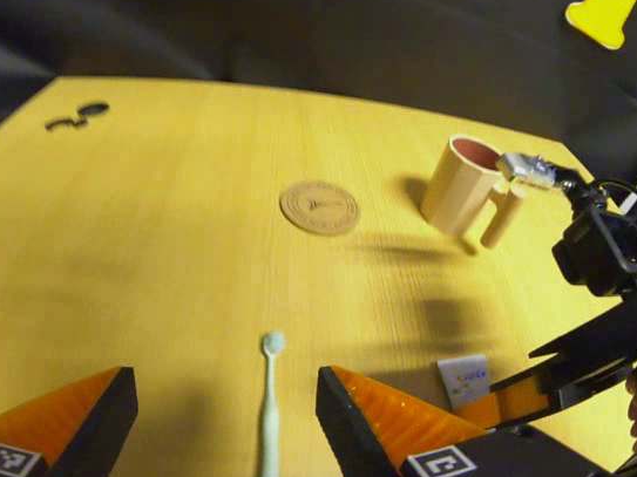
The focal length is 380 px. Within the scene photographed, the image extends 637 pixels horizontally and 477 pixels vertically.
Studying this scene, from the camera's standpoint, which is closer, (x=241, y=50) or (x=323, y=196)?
(x=323, y=196)

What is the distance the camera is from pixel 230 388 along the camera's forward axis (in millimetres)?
249

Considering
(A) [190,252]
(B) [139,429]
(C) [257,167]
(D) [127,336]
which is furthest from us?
(C) [257,167]

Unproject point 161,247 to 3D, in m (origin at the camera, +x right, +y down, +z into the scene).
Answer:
(-0.144, 0.011, 0.324)

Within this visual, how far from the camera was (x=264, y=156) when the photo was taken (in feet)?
1.528

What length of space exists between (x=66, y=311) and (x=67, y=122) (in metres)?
0.350

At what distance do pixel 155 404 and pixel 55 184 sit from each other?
0.299 metres

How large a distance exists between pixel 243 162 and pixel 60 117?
30.0cm

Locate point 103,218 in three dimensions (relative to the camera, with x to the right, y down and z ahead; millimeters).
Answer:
(-212, -20, 328)

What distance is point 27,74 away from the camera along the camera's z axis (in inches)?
18.01

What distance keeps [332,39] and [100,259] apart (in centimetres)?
50.8

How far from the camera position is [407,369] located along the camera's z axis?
29.4 centimetres

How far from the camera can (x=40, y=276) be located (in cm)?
26.2

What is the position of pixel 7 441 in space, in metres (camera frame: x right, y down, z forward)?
(-0.080, 0.070, 0.063)

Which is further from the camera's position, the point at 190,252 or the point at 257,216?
the point at 257,216

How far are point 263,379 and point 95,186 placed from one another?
0.292 metres

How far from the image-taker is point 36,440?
69mm

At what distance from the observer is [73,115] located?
44.2 cm

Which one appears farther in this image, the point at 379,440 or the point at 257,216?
the point at 257,216

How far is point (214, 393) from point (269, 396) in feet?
0.130

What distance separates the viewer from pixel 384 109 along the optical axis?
0.645 metres

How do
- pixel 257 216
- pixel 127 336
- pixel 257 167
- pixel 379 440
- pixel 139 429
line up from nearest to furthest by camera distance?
1. pixel 379 440
2. pixel 139 429
3. pixel 127 336
4. pixel 257 216
5. pixel 257 167

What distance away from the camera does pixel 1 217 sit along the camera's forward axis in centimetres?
28.8
